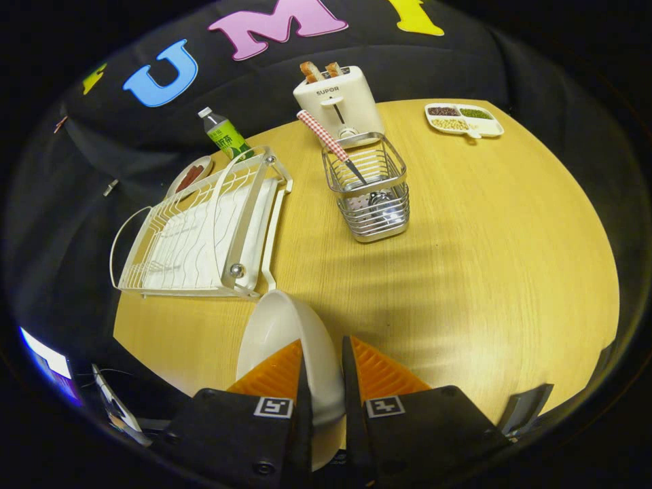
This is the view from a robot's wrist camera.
From the camera's viewpoint, the farther of the cream toaster @ (338,102) and the wooden table @ (487,272) is the cream toaster.
The green-labelled bottle @ (224,134) sits 16 inches from the camera.
Measured from the camera, the small dish @ (189,176) is 23 inches away.
The spoon @ (331,141) appears at a camera distance of 9 inches.
The distance of the small dish @ (189,176) from the green-labelled bottle @ (224,134) is about 12 inches.
